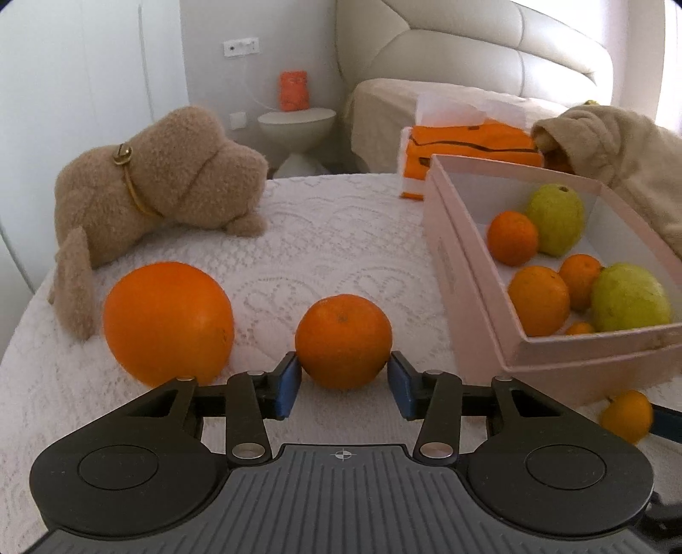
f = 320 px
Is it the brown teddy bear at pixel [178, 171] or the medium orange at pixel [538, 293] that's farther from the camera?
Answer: brown teddy bear
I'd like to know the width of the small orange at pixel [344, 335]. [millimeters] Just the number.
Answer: 41
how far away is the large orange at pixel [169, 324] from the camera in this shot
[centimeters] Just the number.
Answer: 13.0
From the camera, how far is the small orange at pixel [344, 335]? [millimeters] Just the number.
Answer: 129
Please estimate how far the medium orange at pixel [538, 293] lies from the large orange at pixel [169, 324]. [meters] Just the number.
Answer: 0.200
